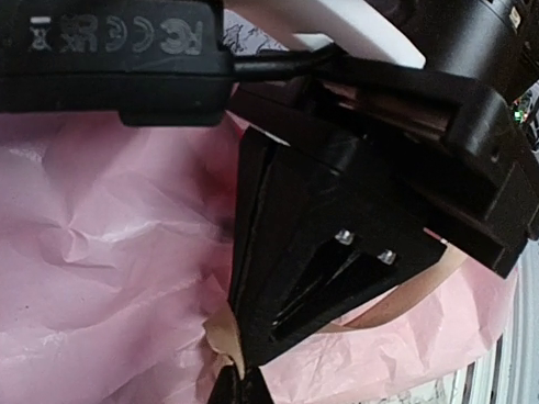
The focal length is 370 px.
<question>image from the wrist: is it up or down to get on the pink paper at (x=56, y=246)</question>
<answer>up</answer>
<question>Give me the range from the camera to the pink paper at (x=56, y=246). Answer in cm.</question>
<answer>10.1</answer>
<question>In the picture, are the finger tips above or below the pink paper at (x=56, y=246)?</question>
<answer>below</answer>
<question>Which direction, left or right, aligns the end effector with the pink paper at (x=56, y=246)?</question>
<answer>left</answer>
